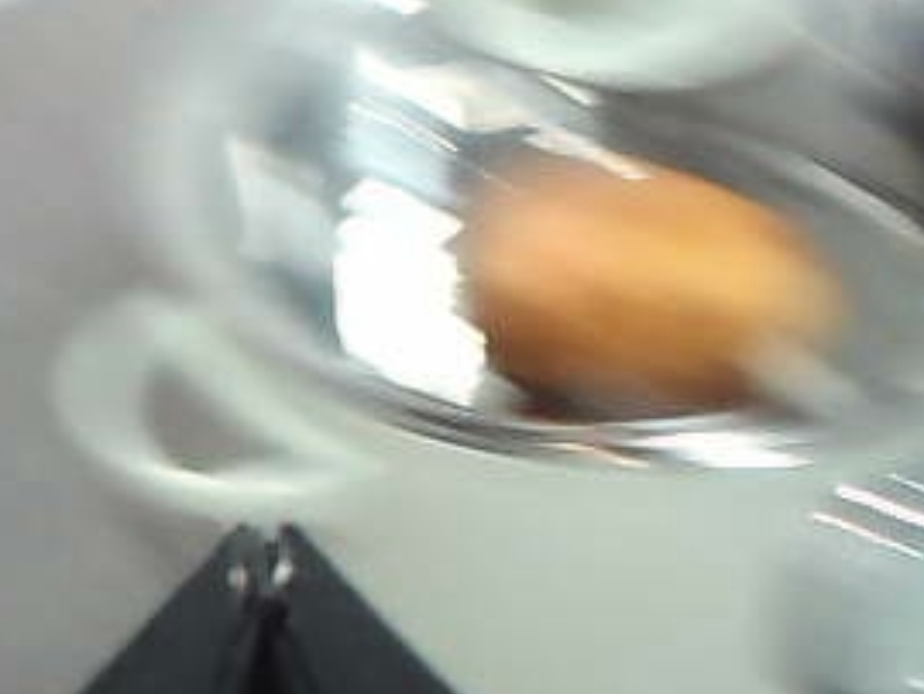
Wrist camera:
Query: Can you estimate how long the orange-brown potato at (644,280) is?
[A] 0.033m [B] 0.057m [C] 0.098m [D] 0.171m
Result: C
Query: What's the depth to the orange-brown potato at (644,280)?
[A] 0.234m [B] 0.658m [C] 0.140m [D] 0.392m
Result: D
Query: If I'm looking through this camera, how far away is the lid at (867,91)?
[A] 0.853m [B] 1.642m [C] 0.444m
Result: C
